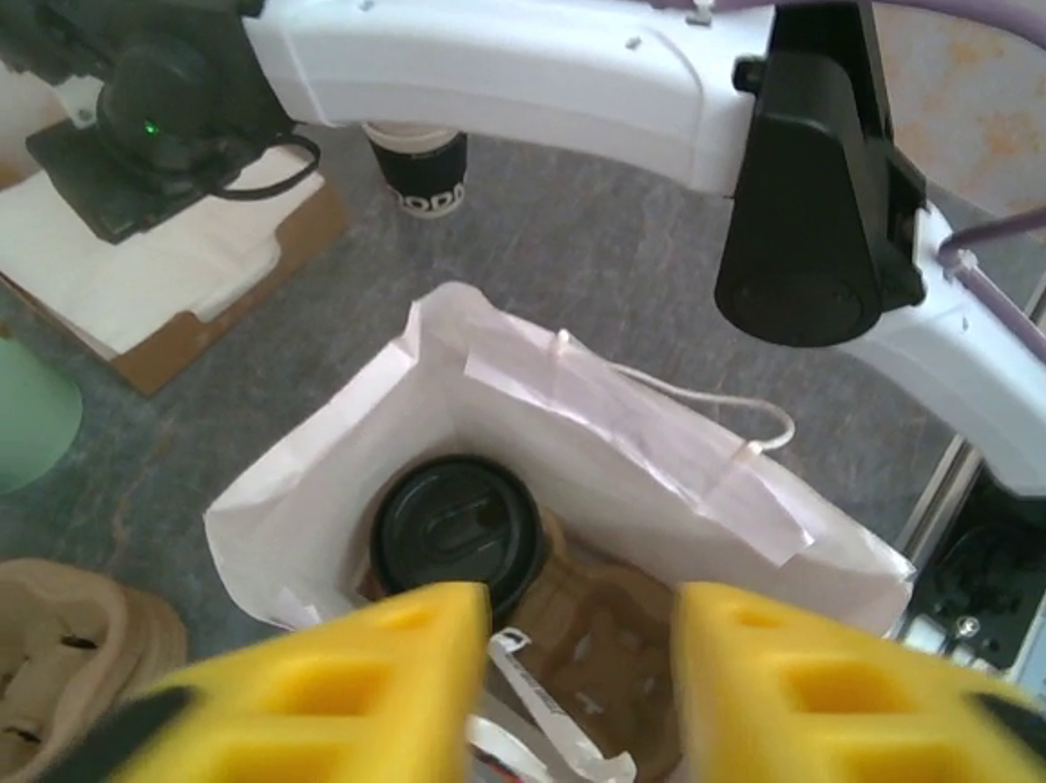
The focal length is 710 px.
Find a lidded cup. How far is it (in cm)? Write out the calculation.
Pixel: (456, 536)
Opposite edges: (378, 508), (545, 558)
Apparent size = √((545 − 378)² + (558 − 508)²) = 174 px
Real size ≈ 9.0 cm
Distance from the camera = focal length × real size / apparent size = 710 × 9.0 / 174 = 36.7 cm
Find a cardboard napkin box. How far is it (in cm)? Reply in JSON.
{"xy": [163, 277], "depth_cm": 51.4}
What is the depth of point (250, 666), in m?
0.07
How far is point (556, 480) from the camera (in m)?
0.38
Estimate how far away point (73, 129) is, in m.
0.37
